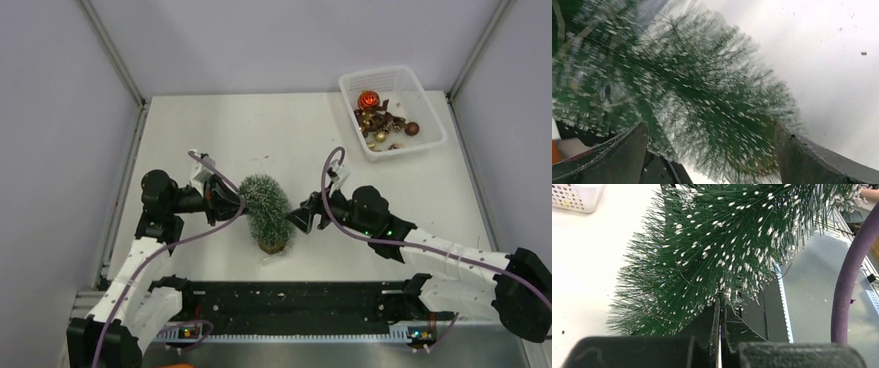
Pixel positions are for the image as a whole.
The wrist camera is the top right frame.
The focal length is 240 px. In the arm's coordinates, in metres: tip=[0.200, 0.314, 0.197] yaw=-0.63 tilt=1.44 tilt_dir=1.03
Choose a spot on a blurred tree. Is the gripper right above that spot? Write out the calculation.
Blurred tree: at (674, 88)
Spot straight below the gripper: (800, 181)
Gap right in the image ≈ -0.034 m
Gap up in the image ≈ 0.042 m
Image right, in the arm's axes = (cos(yaw), sin(yaw)) = (cos(-0.63), sin(-0.63)) = (0.808, -0.589)
Image up, in the arm's axes = (-sin(yaw), cos(yaw)) = (0.589, 0.808)
Move = gap right · image right + gap up · image up = -0.034 · (0.808, -0.589) + 0.042 · (0.589, 0.808) = (-0.003, 0.054) m
Target = tip + move = (0.200, 0.314) + (-0.003, 0.054) = (0.197, 0.368) m
Distance to move = √((-0.003)² + 0.054²) = 0.054 m
Lined up (within 0.02 m)? 0.054 ≥ 0.02, so no
